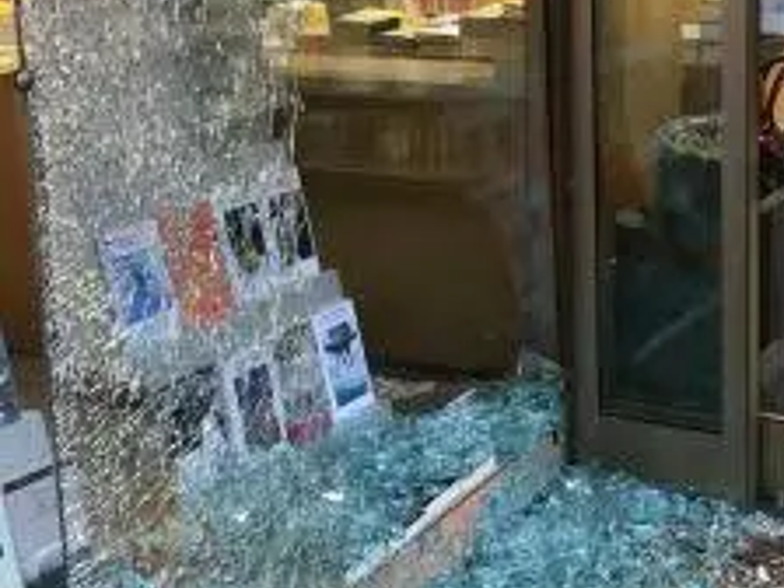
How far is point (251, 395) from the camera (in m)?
2.535
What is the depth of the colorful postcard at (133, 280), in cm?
225.0
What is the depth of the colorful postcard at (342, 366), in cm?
278.9
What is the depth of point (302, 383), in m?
2.680
